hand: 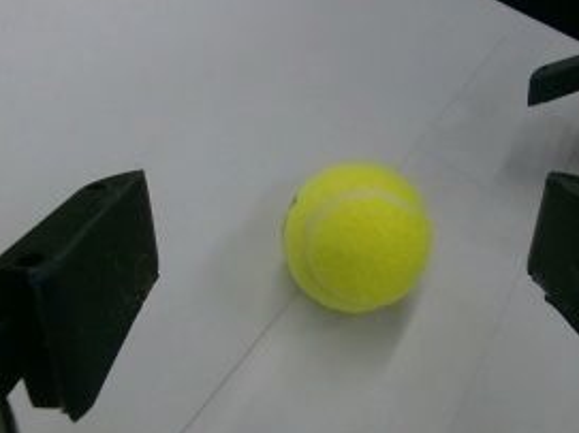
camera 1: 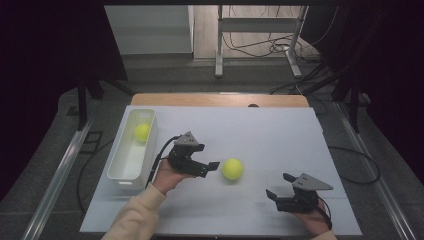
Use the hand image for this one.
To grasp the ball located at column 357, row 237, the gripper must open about 6.2 cm.
